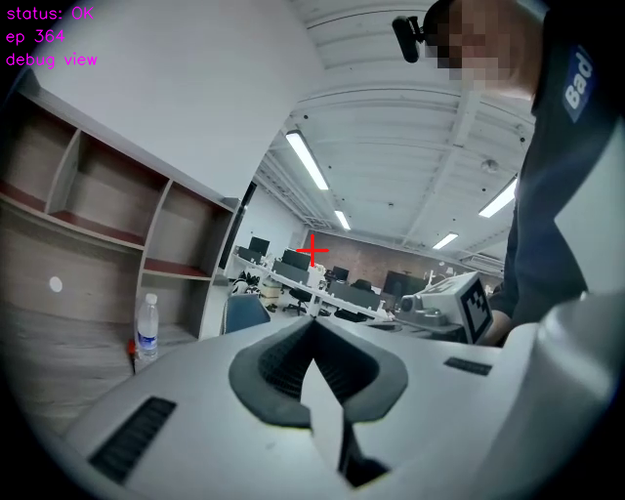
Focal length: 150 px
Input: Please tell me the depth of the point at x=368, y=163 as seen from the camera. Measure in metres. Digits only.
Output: 2.02
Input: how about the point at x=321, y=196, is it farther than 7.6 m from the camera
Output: No
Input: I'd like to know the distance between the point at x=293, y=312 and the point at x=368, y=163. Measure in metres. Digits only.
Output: 3.22
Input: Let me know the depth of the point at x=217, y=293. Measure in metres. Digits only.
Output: 2.53
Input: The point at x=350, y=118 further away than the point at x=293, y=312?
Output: No
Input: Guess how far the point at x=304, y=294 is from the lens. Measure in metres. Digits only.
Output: 2.80
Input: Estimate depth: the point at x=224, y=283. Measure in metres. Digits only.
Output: 3.00
